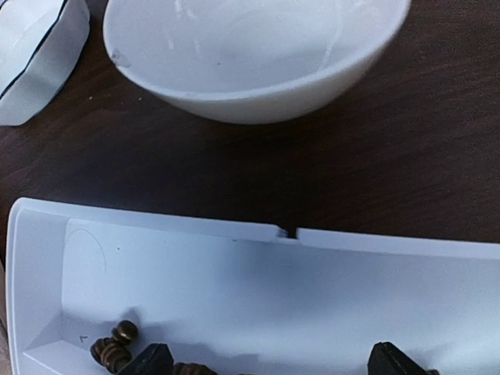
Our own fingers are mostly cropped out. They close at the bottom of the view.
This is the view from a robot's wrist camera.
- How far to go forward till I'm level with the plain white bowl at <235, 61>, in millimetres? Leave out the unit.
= 92
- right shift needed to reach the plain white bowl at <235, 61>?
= no
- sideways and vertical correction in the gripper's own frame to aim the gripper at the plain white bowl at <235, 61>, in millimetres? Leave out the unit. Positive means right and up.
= [-17, 99]
